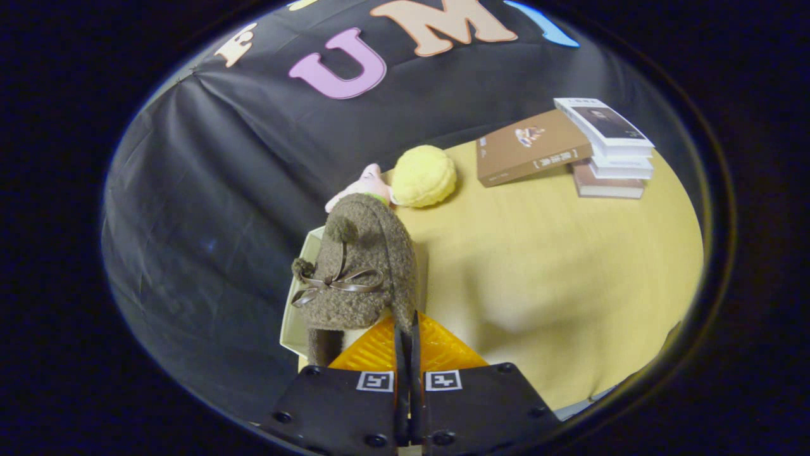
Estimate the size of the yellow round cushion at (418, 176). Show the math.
Physical size ≈ 14.9 cm
Opposite edges: (391, 181), (455, 170)
Size in pixels = sqrt((455 - 391)^2 + (181 - 170)^2) = 65 px
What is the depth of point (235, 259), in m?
0.58
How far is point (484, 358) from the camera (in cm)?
28.6
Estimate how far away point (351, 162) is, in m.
0.78
